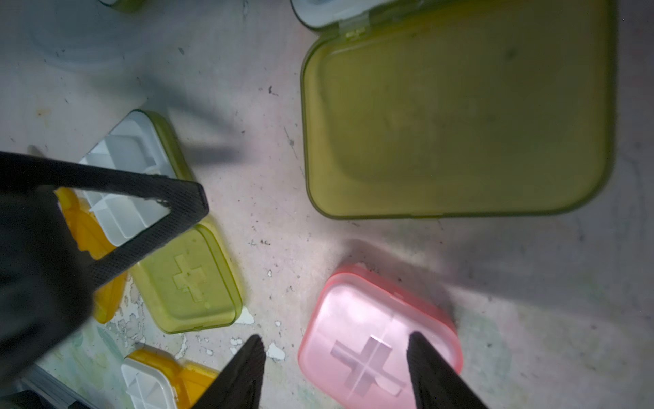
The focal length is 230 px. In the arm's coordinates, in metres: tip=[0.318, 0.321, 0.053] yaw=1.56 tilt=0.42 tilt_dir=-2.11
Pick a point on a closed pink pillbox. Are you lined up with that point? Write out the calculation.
Closed pink pillbox: pixel (354, 315)
Spot straight below the gripper: (346, 308)
Error right in the picture ~ 0.004 m
Error up in the picture ~ -0.003 m
Picture right, in the arm's axes = (cos(yaw), sin(yaw)) = (cos(1.56), sin(1.56)) = (0.011, 1.000)
Picture up, in the arm's axes = (-sin(yaw), cos(yaw)) = (-1.000, 0.011)
Move = error right * picture right + error up * picture up = 0.004 * (0.011, 1.000) + (-0.003) * (-1.000, 0.011) = (0.003, 0.004) m
Goal = tip + move = (0.318, 0.321) + (0.003, 0.004) = (0.321, 0.325) m
Distance to move = sqrt(0.003**2 + 0.004**2) = 0.005 m
Lined up (within 0.02 m)? 0.005 < 0.02, so yes
